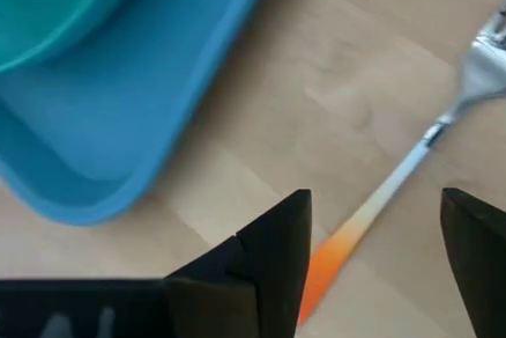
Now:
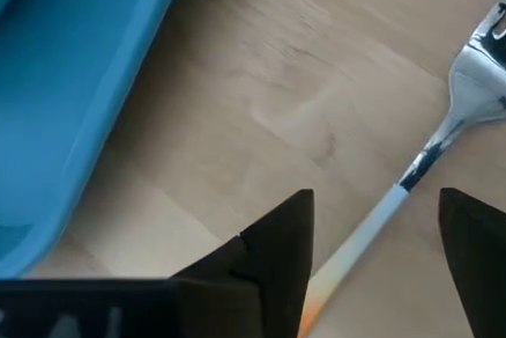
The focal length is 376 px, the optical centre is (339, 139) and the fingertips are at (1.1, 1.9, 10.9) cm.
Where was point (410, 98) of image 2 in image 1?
[429, 80]
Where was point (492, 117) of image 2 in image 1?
[493, 95]
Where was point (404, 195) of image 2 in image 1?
[422, 155]
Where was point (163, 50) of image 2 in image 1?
[237, 43]
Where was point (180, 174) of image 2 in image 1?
[246, 139]
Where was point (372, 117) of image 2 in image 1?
[400, 94]
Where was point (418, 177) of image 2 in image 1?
[434, 141]
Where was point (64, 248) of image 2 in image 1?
[147, 201]
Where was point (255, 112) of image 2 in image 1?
[309, 90]
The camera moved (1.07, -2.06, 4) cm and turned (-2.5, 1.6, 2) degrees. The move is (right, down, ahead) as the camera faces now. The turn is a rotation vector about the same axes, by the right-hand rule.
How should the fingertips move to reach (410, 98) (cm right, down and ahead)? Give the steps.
Same point in image 1: (429, 80)
Lens distortion: small
Corrected for the turn = (429, 80) rotated by (2.5, -1.6, -2) degrees = (416, 61)
Parallax in y = 61 - 98 = -37 px
Pixels from centre = 61 - 139 = -78 px
Depth = (focal length * move down - pixels from centre * move ahead) / parallax = (376 * (-2.06) - (-78) * 4) / (-37) = (-774.56 - (-312)) / (-37) = -462.56 / (-37) = 12.5 cm
Right of the camera = (x - centre x) * depth / focal length = (410 - 339) * 12.5 / 376 = 2.4 cm
Down from the camera = (y - centre y) * depth / focal length = (98 - 139) * 12.5 / 376 = -1.4 cm
From the fingertips = (right, down, depth) - fingertips = (2.4, -1.4, 12.5) - (1.1, 1.9, 10.9) = (1.3, -3.3, 1.6) cm
Between the fingers? no
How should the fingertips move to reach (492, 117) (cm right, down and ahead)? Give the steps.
Same point in image 1: (493, 95)
Lens distortion: small
Corrected for the turn = (493, 95) rotated by (2.5, -1.6, -2) degrees = (480, 74)
Parallax in y = 74 - 117 = -43 px
Pixels from centre = 74 - 139 = -65 px
Depth = (focal length * move down - pixels from centre * move ahead) / parallax = (376 * (-2.06) - (-65) * 4) / (-43) = (-774.56 - (-260)) / (-43) = -514.56 / (-43) = 12.0 cm
Right of the camera = (x - centre x) * depth / focal length = (492 - 339) * 12.0 / 376 = 4.9 cm
Down from the camera = (y - centre y) * depth / focal length = (117 - 139) * 12.0 / 376 = -0.7 cm
From the fingertips = (right, down, depth) - fingertips = (4.9, -0.7, 12.0) - (1.1, 1.9, 10.9) = (3.8, -2.6, 1.1) cm
Between the fingers? no
